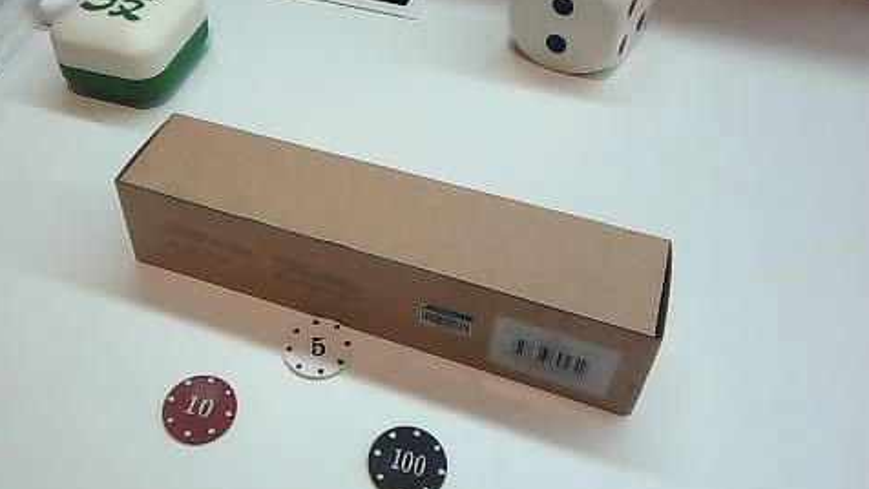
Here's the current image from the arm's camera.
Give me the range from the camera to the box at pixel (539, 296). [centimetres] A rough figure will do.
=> 40cm.
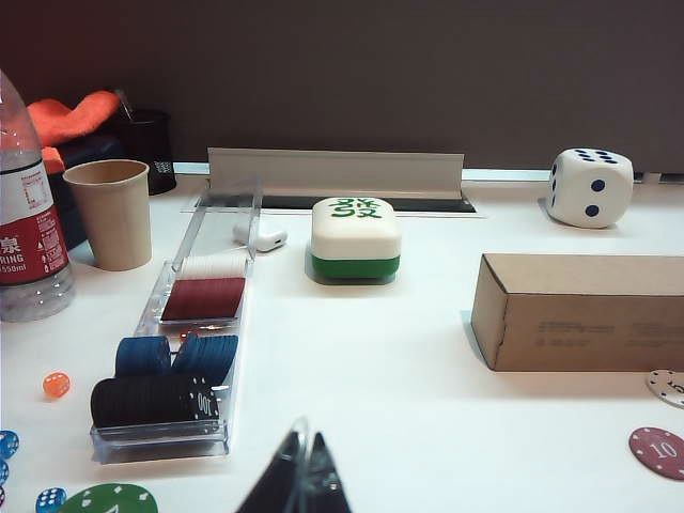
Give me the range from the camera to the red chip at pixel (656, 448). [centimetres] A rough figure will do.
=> 30cm.
